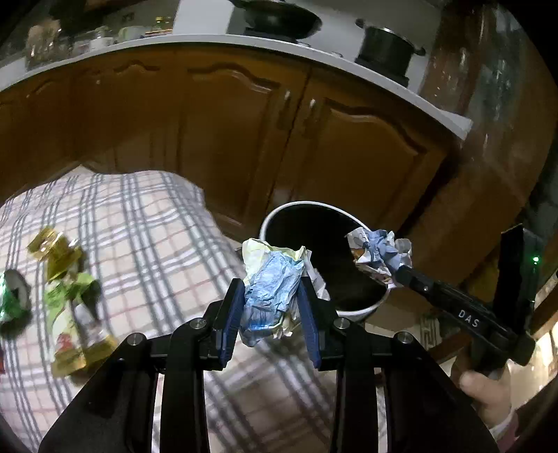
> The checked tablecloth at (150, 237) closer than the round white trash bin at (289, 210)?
yes
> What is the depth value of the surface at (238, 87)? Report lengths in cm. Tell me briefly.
Roughly 53.0 cm from the viewpoint.
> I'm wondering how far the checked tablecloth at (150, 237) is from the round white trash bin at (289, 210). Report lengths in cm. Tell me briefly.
Approximately 20.6 cm.
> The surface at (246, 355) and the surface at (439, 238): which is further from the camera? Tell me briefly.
The surface at (439, 238) is more distant.
